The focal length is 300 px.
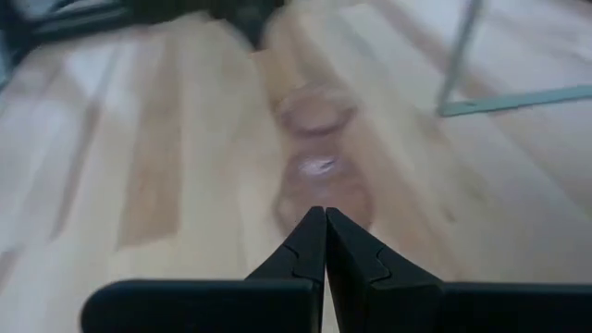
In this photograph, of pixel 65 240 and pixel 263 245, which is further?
pixel 65 240

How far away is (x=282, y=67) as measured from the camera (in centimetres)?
34.4

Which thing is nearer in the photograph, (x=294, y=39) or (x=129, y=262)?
(x=129, y=262)

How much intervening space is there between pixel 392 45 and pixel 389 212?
0.23m

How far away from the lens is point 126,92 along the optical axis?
35.3 cm

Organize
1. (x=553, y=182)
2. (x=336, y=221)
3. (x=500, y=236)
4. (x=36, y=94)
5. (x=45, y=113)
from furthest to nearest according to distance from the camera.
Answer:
(x=36, y=94), (x=45, y=113), (x=553, y=182), (x=500, y=236), (x=336, y=221)

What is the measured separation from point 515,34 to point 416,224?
0.919 ft

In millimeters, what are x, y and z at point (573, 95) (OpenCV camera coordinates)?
(241, -63, 260)

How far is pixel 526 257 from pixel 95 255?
11.17 inches

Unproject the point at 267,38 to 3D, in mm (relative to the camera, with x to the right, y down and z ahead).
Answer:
(-38, -171, 395)

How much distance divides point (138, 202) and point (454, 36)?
372mm

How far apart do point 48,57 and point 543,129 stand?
61.3 cm

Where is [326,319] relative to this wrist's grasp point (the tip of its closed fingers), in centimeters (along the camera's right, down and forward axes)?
(0.6, 6.7, 6.1)

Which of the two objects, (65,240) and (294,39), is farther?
(294,39)

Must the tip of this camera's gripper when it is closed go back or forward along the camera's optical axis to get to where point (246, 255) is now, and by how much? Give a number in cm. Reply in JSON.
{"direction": "forward", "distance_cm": 9.1}

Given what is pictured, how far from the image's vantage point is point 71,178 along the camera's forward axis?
0.882 feet

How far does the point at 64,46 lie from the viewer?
461mm

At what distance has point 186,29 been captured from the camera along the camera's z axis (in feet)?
1.46

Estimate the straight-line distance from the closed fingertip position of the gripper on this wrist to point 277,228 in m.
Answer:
0.11

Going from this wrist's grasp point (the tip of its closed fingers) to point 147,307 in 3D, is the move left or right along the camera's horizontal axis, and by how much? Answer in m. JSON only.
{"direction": "left", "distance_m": 0.028}

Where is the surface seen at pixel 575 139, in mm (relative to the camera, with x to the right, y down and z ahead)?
(215, -22, 230)

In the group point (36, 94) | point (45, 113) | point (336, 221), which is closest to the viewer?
point (336, 221)

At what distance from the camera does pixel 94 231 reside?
0.23 metres

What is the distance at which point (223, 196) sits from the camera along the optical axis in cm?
23.5

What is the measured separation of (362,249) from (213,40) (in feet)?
1.35

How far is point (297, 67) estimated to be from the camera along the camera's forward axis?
0.34m

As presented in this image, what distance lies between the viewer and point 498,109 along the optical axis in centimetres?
26.0
